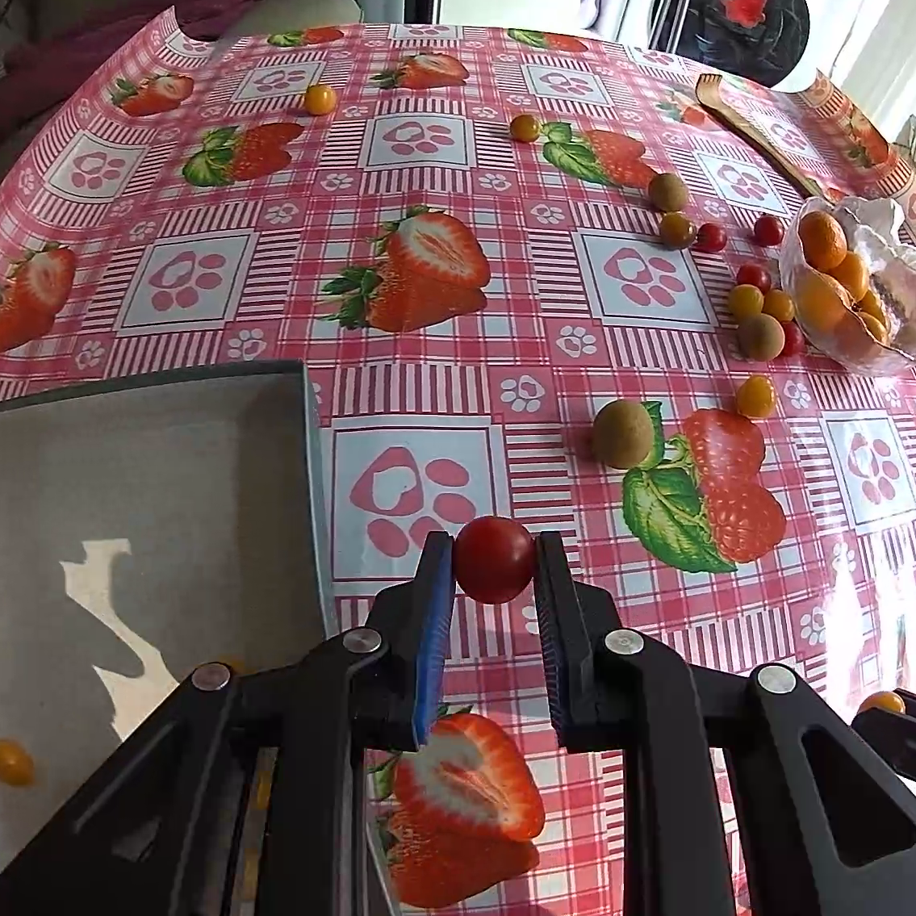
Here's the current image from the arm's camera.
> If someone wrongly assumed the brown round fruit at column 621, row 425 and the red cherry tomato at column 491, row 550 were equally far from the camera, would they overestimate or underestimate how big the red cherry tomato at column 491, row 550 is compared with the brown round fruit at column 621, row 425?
Overestimate
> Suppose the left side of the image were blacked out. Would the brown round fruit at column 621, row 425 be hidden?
No
